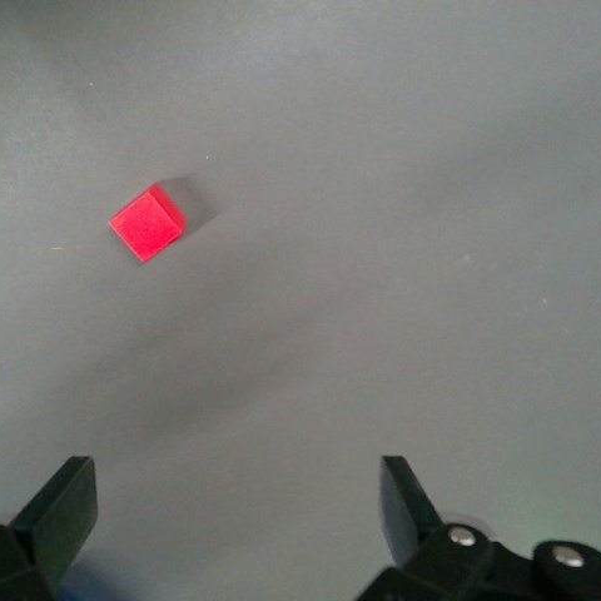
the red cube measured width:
0.04 meters
